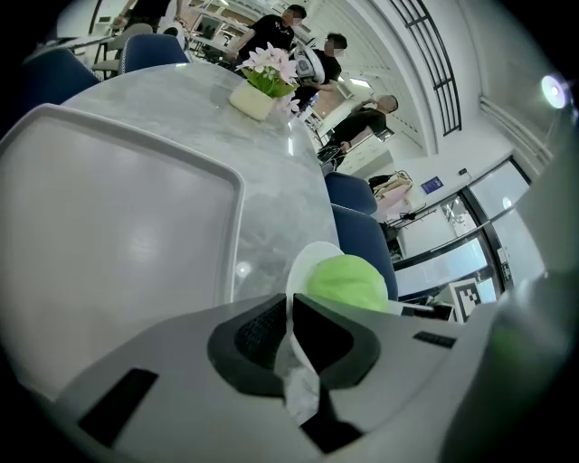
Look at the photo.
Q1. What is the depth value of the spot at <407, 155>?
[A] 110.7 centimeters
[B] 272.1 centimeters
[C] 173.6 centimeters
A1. [B]

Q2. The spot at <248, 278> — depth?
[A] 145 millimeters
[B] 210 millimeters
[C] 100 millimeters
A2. [A]

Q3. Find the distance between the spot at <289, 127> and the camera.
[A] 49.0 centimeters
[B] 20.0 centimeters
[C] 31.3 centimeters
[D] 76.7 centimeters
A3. [A]

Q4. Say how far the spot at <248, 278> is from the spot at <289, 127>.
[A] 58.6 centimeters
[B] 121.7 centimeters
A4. [A]

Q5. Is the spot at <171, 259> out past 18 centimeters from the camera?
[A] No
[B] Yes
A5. [A]

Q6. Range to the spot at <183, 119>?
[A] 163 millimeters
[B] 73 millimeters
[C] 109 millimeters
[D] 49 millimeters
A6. [A]

